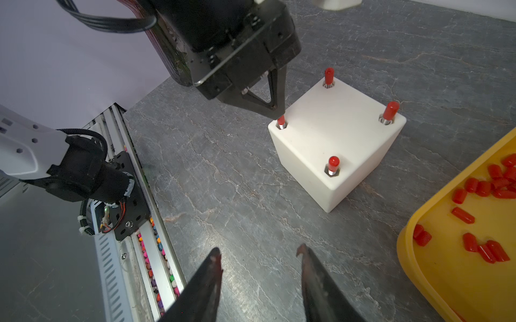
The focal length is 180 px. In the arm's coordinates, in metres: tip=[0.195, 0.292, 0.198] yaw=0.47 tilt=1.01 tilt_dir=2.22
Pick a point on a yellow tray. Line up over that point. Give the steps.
Yellow tray: pixel (468, 285)
Going straight down, the gripper lands at: (295, 264)
Error right in the image ~ 0.186 m
Error up in the image ~ -0.017 m
Image right, in the arm's axes = (cos(yaw), sin(yaw)) = (cos(0.47), sin(0.47)) = (0.892, 0.453)
Image up, in the arm's axes = (-sin(yaw), cos(yaw)) = (-0.453, 0.892)
Move = error right * image right + error up * image up = 0.186 * (0.892, 0.453) + (-0.017) * (-0.453, 0.892) = (0.174, 0.069) m
Target = tip + move = (0.195, 0.292) + (0.174, 0.069) = (0.369, 0.361) m
Distance to move = sqrt(0.174**2 + 0.069**2) = 0.187 m
Lined up already (within 0.02 m)? 0.187 >= 0.02, so no
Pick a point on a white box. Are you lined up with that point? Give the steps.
White box: pixel (334, 125)
Going straight down, the gripper lands at: (295, 264)
Error right in the image ~ 0.065 m
Error up in the image ~ 0.127 m
Image right, in the arm's axes = (cos(yaw), sin(yaw)) = (cos(0.47), sin(0.47)) = (0.892, 0.453)
Image up, in the arm's axes = (-sin(yaw), cos(yaw)) = (-0.453, 0.892)
Move = error right * image right + error up * image up = 0.065 * (0.892, 0.453) + 0.127 * (-0.453, 0.892) = (0.000, 0.143) m
Target = tip + move = (0.195, 0.292) + (0.000, 0.143) = (0.195, 0.435) m
Distance to move = sqrt(0.000**2 + 0.143**2) = 0.143 m
Lined up (within 0.02 m)? 0.143 >= 0.02, so no
